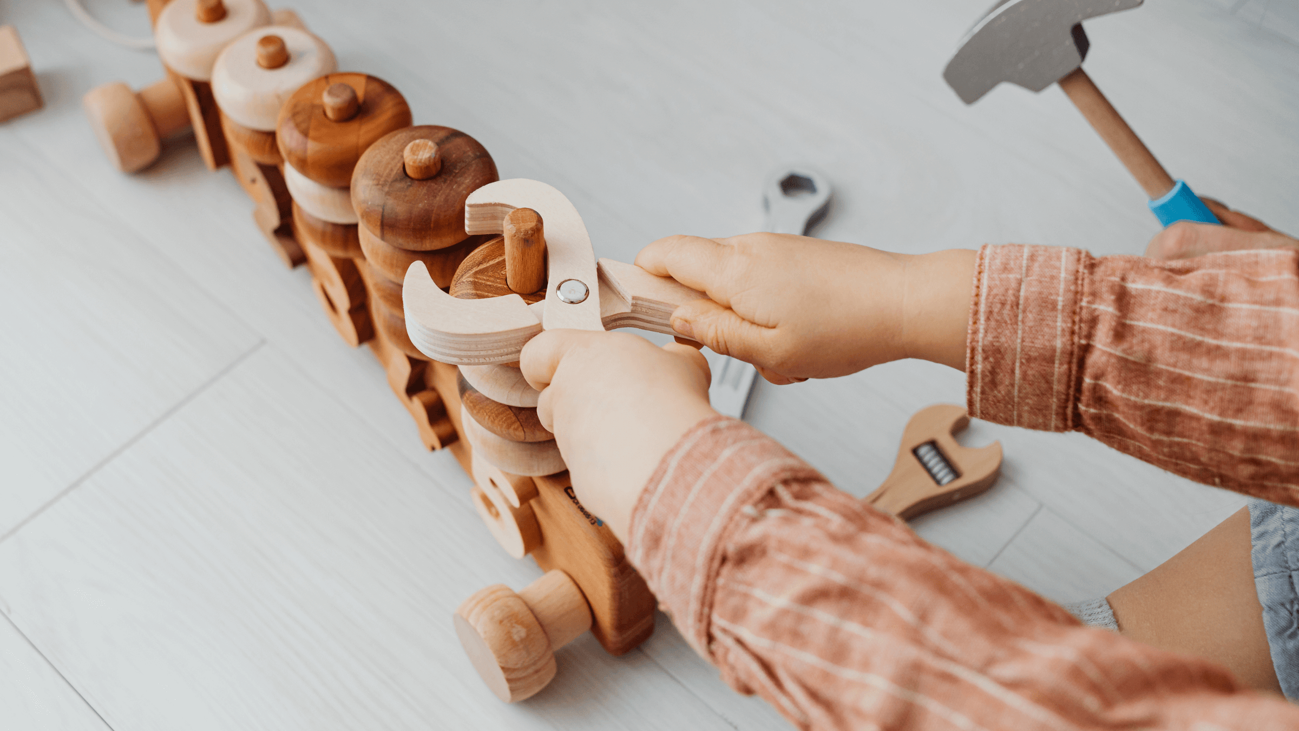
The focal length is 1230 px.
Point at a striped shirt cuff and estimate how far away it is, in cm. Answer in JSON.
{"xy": [702, 513], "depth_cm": 35.8}
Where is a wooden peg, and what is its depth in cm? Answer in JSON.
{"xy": [521, 632], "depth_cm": 49.2}
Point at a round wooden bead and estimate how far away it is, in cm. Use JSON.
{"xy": [420, 198], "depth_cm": 46.5}
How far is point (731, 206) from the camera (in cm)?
68.6
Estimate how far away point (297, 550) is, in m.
0.555
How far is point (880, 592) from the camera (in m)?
0.342
